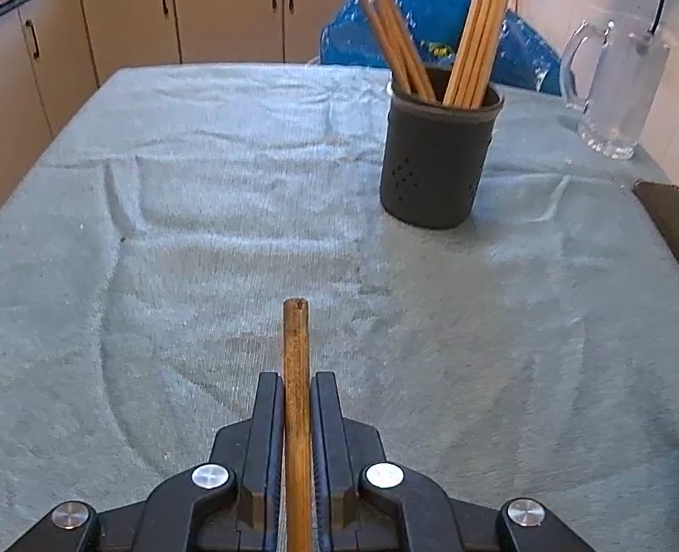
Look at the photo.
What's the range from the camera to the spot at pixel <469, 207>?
33.3 centimetres

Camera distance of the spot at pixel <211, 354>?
24.7 centimetres

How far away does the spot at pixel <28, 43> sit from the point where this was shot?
96.5 centimetres

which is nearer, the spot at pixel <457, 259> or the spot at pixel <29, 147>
The spot at pixel <457, 259>

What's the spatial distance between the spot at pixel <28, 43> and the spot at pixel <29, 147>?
32.1 centimetres

